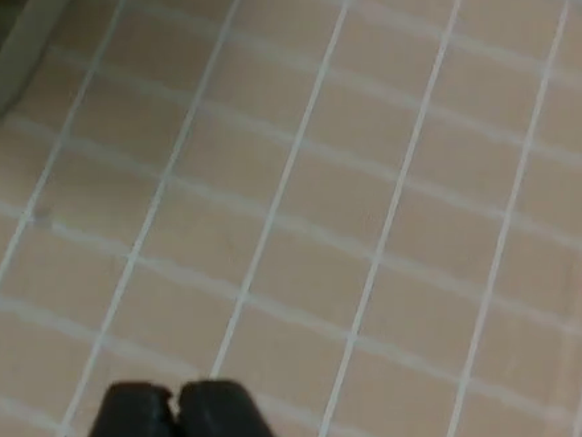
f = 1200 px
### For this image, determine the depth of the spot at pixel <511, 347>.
51.2 centimetres

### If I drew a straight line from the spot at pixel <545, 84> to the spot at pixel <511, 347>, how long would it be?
12.7 centimetres

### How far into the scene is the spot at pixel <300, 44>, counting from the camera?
54.2 centimetres

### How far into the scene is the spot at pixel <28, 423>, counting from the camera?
45.8 centimetres

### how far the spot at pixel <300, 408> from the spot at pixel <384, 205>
9.6 centimetres

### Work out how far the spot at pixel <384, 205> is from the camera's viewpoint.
52.3 centimetres

